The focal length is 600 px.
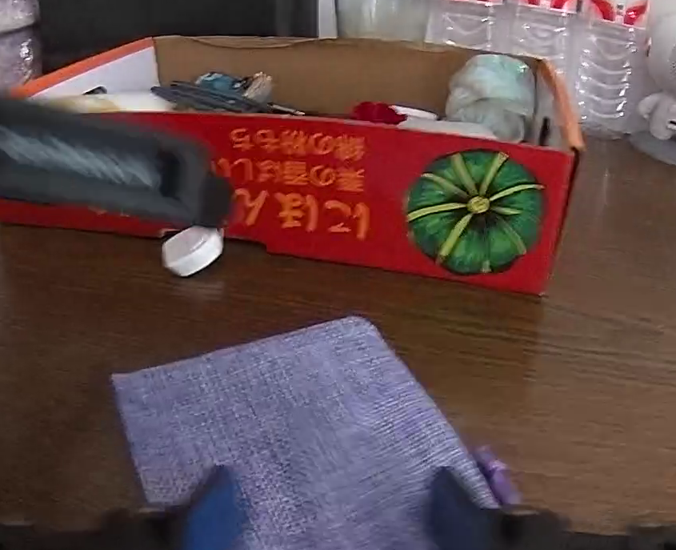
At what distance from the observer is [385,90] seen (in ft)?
1.43

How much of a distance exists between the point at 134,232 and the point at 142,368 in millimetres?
107

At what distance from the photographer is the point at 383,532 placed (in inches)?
5.16

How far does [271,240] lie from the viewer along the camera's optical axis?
271mm

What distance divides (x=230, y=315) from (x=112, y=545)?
0.16 metres

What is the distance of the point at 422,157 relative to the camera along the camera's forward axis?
0.754ft

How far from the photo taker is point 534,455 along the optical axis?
6.88 inches

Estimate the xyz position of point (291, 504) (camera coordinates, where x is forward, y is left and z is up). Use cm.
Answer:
(13.9, 1.1, -5.6)

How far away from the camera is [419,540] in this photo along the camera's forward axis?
0.13 m

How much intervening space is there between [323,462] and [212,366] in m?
0.07

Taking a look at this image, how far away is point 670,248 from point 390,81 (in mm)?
234

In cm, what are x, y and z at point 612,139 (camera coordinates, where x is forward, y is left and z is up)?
(47.2, -23.8, 12.3)

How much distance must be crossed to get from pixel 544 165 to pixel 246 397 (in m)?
0.14

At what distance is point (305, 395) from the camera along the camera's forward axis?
17.3 centimetres

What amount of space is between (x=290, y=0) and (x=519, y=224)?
12.64 inches

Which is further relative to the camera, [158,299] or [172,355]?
[158,299]

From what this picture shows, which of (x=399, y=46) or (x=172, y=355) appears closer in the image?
(x=172, y=355)

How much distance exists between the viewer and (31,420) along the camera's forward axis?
0.18m

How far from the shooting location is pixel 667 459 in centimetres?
17.1

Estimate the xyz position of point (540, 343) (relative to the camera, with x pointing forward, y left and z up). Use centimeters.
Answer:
(22.3, -8.0, -2.6)

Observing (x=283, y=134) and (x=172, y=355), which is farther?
(x=283, y=134)

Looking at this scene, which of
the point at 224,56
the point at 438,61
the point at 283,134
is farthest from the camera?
the point at 224,56

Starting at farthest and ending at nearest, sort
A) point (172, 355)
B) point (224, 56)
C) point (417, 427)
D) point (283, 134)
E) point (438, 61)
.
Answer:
point (224, 56)
point (438, 61)
point (283, 134)
point (172, 355)
point (417, 427)
